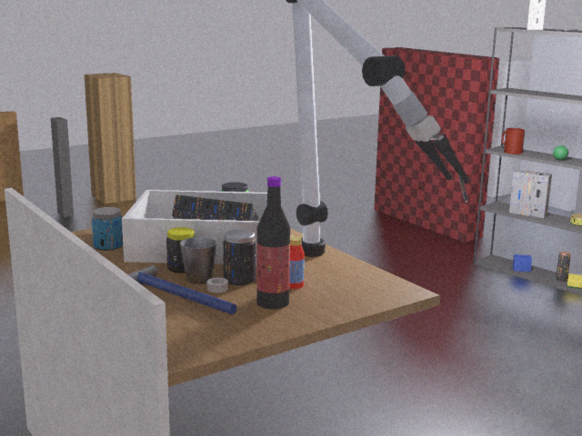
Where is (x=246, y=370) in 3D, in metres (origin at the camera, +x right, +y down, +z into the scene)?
(-0.158, 0.546, 2.759)

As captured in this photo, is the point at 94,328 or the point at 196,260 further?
the point at 196,260

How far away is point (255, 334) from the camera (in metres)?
1.638

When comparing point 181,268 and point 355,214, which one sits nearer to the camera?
point 181,268

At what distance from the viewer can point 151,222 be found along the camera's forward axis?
2017mm

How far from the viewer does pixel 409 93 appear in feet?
5.202

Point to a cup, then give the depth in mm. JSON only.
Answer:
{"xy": [198, 259], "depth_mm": 1877}

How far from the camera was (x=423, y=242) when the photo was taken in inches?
164.37

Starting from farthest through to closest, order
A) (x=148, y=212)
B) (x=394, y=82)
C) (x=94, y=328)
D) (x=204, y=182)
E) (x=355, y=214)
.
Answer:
(x=204, y=182)
(x=355, y=214)
(x=148, y=212)
(x=94, y=328)
(x=394, y=82)

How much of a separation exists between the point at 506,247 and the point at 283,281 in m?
2.628

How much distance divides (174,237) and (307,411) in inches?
34.32

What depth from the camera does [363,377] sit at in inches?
107.12

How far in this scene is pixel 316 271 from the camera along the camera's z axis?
200.8cm

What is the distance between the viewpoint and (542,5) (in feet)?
11.122

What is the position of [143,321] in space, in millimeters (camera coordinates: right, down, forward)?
(-279, 195, 1456)

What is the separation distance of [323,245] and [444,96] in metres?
2.257

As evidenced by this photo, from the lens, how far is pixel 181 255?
1.959m

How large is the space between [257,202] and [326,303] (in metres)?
0.578
